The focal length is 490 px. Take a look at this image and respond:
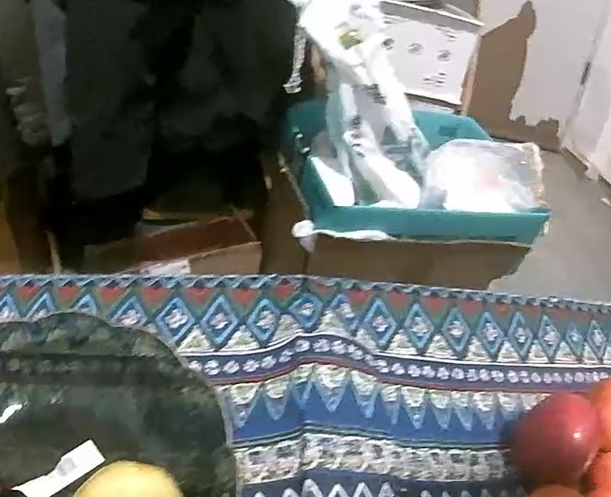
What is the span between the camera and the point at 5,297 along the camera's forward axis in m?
0.348

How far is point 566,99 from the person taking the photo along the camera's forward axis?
175.5cm

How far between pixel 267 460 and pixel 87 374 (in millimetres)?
136

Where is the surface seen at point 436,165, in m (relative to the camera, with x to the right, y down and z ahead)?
(0.181, -0.119, 0.649)

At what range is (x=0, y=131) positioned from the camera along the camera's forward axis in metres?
0.526

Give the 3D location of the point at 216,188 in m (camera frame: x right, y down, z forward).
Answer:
(-0.161, -0.113, 0.893)

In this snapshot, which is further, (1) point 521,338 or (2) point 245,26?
(2) point 245,26

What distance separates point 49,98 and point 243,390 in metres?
0.427

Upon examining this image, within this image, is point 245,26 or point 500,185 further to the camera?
point 500,185

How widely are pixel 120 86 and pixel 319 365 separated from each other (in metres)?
0.385

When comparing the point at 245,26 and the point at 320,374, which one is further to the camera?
the point at 245,26

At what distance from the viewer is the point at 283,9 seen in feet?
1.843

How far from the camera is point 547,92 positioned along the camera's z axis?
173.7 cm

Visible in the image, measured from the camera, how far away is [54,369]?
0.298 meters

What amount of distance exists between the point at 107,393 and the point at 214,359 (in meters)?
0.084

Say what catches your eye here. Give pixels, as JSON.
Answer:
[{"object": "dark glass bowl", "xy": [52, 334]}]

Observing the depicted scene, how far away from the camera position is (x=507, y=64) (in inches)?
65.13

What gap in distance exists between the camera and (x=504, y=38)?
1588 millimetres
